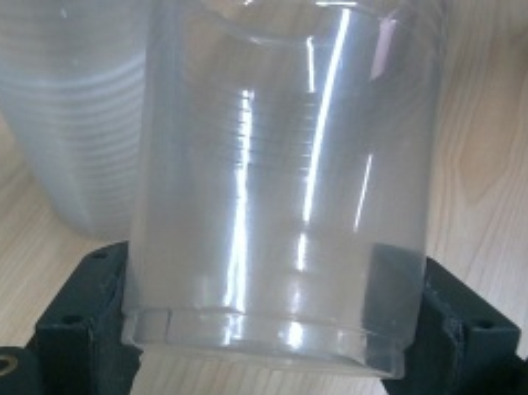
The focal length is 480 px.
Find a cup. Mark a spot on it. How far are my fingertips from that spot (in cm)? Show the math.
Where the fingertips would meet: pixel (250, 297), depth ~ 11.4 cm
Cup: pixel (279, 226), depth ~ 7.6 cm
Forward = object depth - fingertip depth = 7.6 - 11.4 = -3.8 cm
Right of the fingertips ~ 0.1 cm
Down from the fingertips ~ -1.4 cm
Straight-line distance = sqrt(forward**2 + right**2 + down**2) = sqrt((-3.8)**2 + 0.1**2 + (-1.4)**2) = 4.1 cm
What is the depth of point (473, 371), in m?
0.074
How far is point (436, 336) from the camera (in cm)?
7.9
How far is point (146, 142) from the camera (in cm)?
8.6
